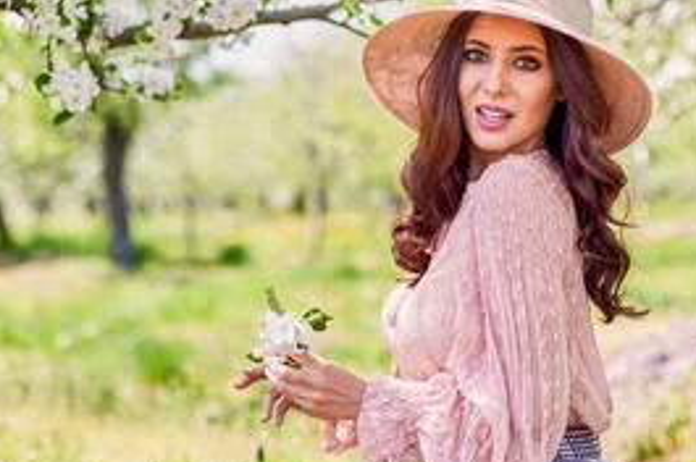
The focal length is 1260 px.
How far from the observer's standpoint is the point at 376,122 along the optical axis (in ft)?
127

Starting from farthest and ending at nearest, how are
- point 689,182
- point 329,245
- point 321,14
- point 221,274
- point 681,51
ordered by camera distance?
point 689,182
point 329,245
point 221,274
point 681,51
point 321,14

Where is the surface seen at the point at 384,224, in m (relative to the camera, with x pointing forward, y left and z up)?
(49.96, -1.40, 0.26)

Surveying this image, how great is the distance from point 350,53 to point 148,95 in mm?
39171

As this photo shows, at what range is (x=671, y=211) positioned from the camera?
6079 cm

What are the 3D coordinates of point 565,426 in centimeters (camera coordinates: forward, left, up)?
(388, -64, -58)

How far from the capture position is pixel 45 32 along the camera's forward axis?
429 cm

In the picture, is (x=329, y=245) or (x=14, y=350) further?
(x=329, y=245)

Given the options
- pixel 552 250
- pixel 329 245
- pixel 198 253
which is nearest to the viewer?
pixel 552 250

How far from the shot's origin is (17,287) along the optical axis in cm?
2711

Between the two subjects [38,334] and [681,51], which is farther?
[38,334]

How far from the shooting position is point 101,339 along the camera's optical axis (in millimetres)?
16355

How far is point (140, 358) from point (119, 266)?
1719cm

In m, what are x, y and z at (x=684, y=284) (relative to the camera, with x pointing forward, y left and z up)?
(22.49, -5.70, -0.91)

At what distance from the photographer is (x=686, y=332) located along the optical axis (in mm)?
12180

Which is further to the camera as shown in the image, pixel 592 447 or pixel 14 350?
pixel 14 350

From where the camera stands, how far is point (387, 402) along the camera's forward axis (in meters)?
3.72

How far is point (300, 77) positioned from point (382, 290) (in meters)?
22.6

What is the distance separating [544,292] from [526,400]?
1.01 ft

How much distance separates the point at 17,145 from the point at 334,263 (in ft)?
30.8

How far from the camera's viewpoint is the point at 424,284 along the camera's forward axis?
12.7 feet

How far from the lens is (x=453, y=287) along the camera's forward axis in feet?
12.2

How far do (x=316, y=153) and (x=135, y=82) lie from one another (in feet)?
123
